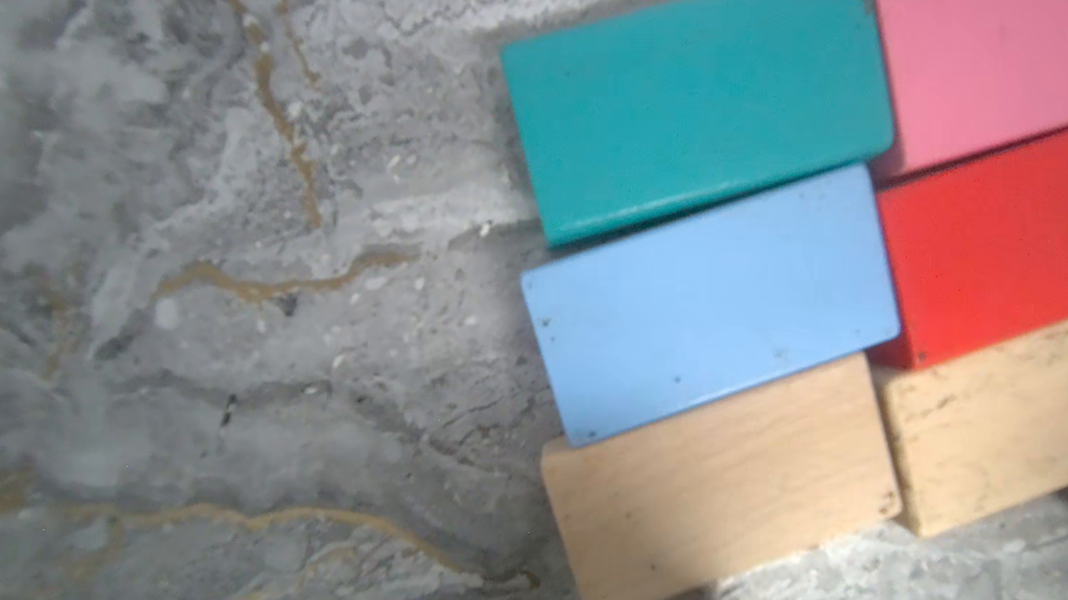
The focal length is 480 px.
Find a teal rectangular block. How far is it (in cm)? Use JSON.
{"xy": [681, 104], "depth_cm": 7.6}
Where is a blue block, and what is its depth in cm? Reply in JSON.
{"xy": [748, 292], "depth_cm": 7.9}
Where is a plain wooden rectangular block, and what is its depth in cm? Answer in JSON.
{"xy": [729, 485], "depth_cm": 8.3}
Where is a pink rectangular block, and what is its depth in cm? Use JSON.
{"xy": [1025, 47], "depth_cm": 7.9}
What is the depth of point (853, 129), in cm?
7.8
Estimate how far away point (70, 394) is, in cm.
8.7
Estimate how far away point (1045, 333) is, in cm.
8.5
